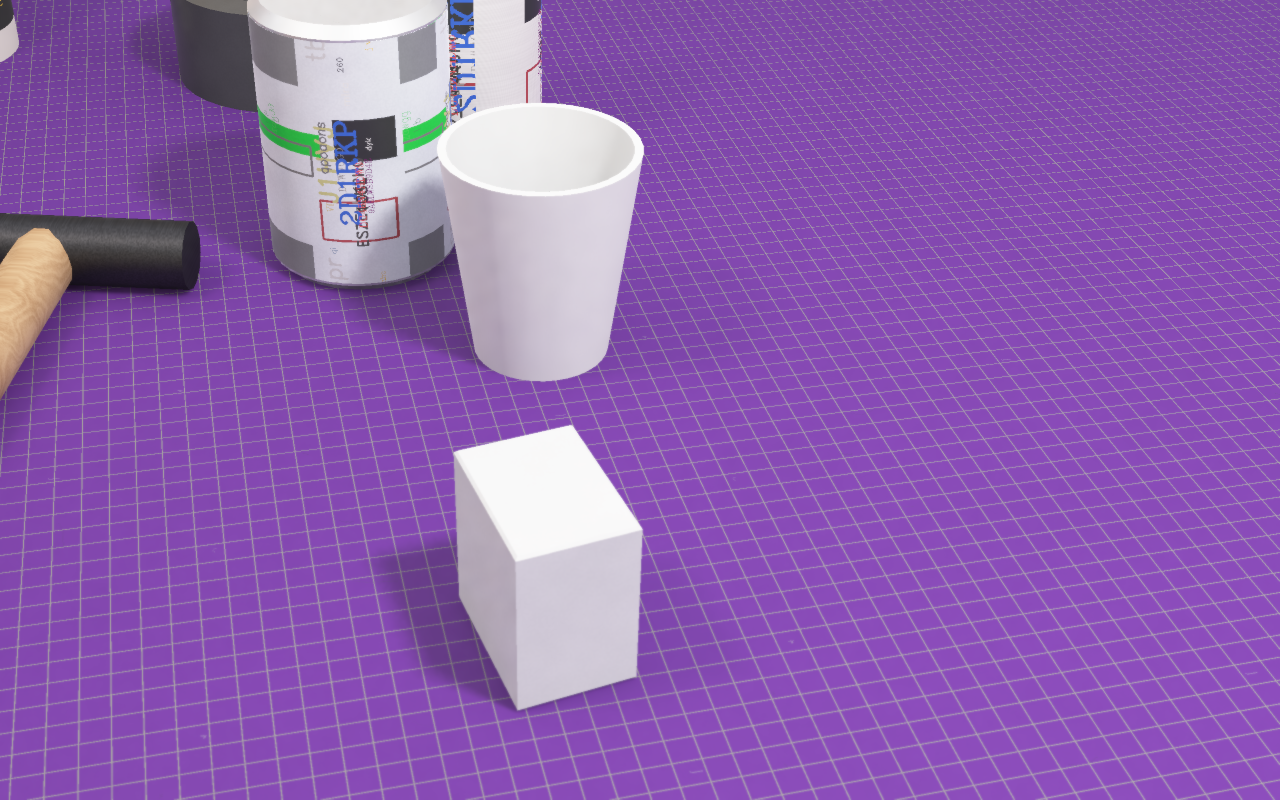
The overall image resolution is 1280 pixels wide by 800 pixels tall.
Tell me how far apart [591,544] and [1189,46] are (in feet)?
1.898

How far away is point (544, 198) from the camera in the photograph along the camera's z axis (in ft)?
1.841

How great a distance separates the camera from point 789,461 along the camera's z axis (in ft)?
1.906

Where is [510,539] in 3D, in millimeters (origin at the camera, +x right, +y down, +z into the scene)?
(-35, 38, 453)

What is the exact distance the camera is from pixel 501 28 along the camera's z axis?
27.83 inches

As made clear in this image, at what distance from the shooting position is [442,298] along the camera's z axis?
2.169 feet

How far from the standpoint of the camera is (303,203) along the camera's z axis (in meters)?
0.643

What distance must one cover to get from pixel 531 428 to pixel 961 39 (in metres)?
0.415

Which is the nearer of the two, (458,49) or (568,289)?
(568,289)

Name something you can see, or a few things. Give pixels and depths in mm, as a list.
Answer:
- block (547, 565): 453 mm
- can (354, 136): 622 mm

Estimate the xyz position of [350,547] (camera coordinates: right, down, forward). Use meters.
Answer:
(-0.092, 0.047, 0.536)

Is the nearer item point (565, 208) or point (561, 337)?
point (565, 208)

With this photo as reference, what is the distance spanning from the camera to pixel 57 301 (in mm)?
634

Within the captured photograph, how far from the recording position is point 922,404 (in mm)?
612

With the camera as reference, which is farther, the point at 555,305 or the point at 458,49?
the point at 458,49

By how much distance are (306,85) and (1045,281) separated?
0.995 feet

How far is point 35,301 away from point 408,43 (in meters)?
0.165

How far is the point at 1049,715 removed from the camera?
19.10 inches
